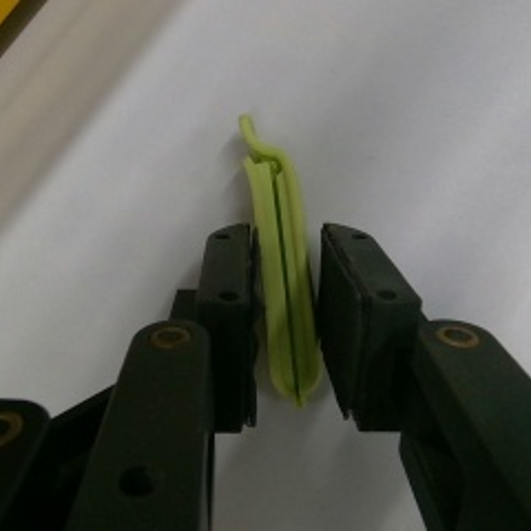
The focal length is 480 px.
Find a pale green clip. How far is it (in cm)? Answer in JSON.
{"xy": [284, 279], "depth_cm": 9.5}
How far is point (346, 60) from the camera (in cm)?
12.6
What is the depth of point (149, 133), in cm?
13.0
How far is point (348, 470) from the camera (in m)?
0.10
